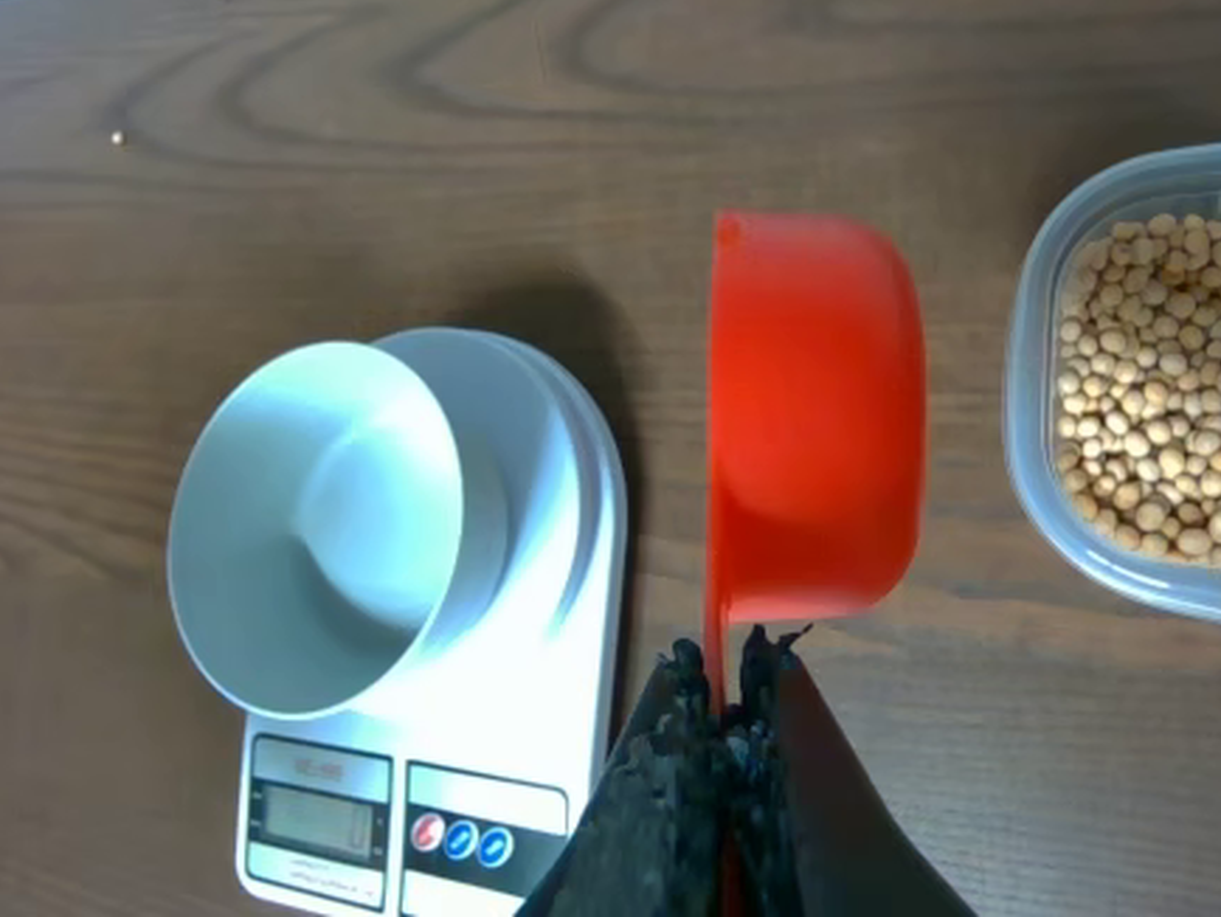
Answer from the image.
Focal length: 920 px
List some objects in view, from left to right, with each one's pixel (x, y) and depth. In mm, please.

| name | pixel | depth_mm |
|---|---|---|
| white plastic bowl | [330, 524] | 340 |
| white kitchen scale | [454, 797] | 321 |

